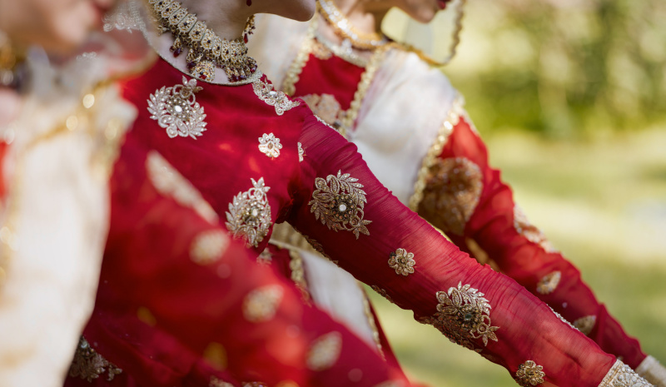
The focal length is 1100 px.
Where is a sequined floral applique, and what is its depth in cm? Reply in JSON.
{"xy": [464, 316], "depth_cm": 132.0}
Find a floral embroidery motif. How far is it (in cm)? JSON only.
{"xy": [451, 193], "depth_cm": 163.6}
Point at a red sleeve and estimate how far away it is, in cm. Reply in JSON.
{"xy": [514, 240], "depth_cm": 159.5}
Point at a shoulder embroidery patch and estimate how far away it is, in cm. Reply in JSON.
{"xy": [178, 110], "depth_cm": 124.0}
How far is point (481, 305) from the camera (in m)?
1.314
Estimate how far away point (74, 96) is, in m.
1.049
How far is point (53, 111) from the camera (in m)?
1.041
